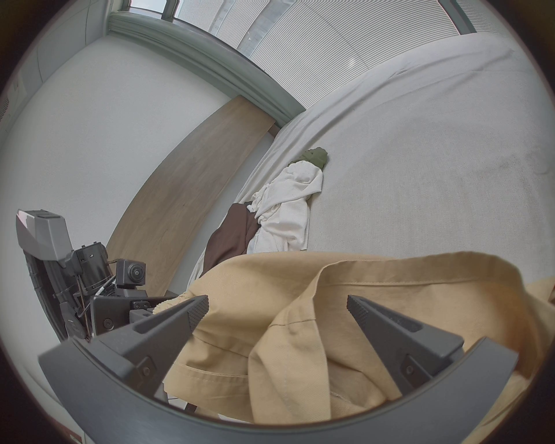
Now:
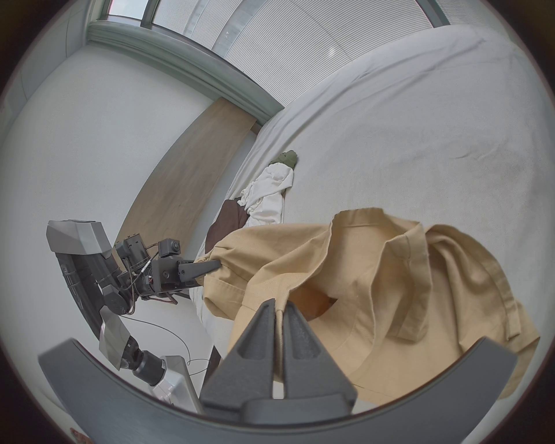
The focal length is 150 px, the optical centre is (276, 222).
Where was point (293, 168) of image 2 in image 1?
[322, 169]
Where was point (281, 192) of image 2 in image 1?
[306, 198]
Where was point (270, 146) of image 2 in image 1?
[292, 144]
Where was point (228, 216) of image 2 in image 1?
[234, 223]
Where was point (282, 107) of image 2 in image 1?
[303, 110]
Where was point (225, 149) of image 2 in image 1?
[239, 149]
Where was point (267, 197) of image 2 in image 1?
[286, 203]
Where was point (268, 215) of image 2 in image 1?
[287, 229]
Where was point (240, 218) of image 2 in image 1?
[248, 228]
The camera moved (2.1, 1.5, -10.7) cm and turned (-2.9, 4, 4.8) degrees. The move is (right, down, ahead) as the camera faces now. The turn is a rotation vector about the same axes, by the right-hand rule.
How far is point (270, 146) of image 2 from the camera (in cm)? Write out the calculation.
In image 1: (292, 144)
Lens distortion: too large to triangulate
Estimated depth ≈ 70.6 cm
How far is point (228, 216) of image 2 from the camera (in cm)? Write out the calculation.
In image 1: (234, 223)
Lens distortion: small
Corrected for the turn = (234, 223) rotated by (2.9, -4, -4.8) degrees = (222, 219)
Parallax in x = 222 - 228 = -6 px, too small to triangulate
Estimated depth ≈ 52.8 cm
